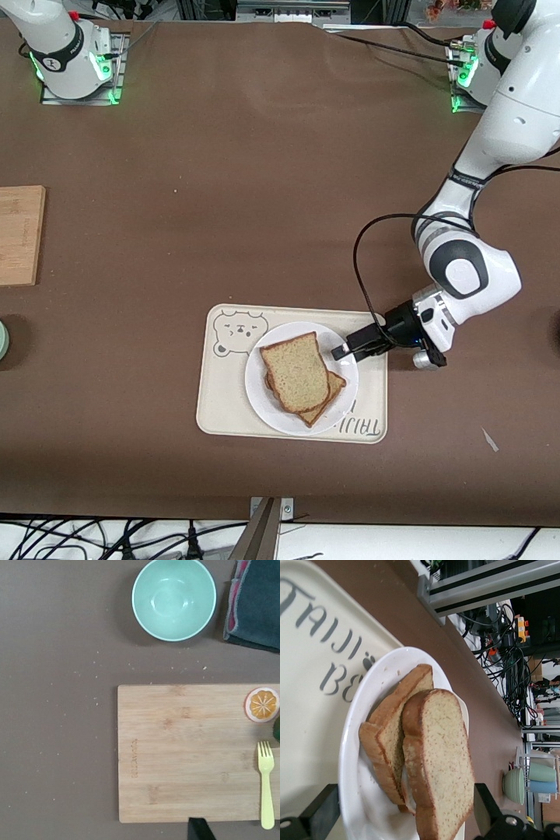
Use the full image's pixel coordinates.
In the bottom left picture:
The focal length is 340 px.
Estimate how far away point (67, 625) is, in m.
0.538
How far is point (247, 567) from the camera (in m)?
0.501
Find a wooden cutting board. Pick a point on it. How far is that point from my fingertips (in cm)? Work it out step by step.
Where the fingertips would meet: at (90, 825), depth ≈ 16.4 cm
Wooden cutting board: at (216, 753), depth ≈ 55.9 cm
Ahead = object depth - fingertip depth = 55.9 - 16.4 = 39.5 cm
Right of the fingertips ≈ 18.1 cm
Down from the fingertips ≈ 2.5 cm
Total distance = √(ahead² + right² + down²) = √(39.5² + 18.1² + 2.5²) = 43.5 cm
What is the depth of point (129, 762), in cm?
56.2
